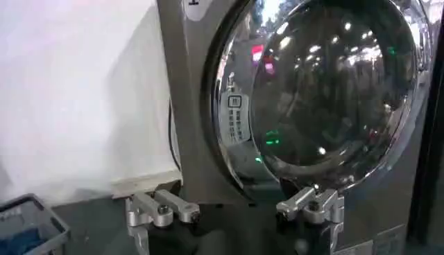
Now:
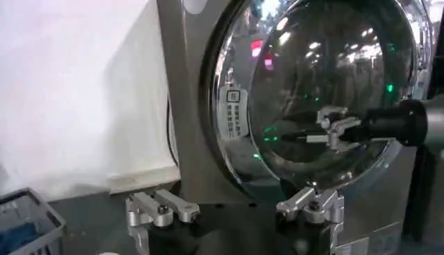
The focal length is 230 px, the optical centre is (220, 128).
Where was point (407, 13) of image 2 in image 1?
[406, 15]
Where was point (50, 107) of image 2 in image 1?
[53, 112]
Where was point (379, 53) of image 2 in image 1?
[380, 55]
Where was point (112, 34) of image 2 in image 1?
[114, 40]
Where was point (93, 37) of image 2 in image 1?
[95, 43]
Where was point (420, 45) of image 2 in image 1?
[420, 46]
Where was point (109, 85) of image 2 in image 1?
[111, 90]
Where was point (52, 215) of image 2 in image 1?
[56, 221]
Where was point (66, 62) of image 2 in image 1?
[68, 68]
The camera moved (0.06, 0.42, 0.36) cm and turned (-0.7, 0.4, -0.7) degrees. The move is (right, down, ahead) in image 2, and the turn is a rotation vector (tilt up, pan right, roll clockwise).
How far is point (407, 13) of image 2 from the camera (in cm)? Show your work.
Match in image 1: (406, 15)
Lens distortion: small
Corrected for the turn = (406, 15) rotated by (0.7, -0.4, 0.7) degrees = (406, 14)
Parallax in x = 406 - 407 = -1 px, too small to triangulate
Depth by eye ~ 46.6 cm
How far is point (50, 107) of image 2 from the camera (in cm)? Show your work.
Match in image 1: (53, 112)
Lens distortion: small
Corrected for the turn = (53, 112) rotated by (0.7, -0.4, 0.7) degrees = (51, 107)
Parallax in x = 51 - 50 = 1 px, too small to triangulate
Depth by eye ~ 141.4 cm
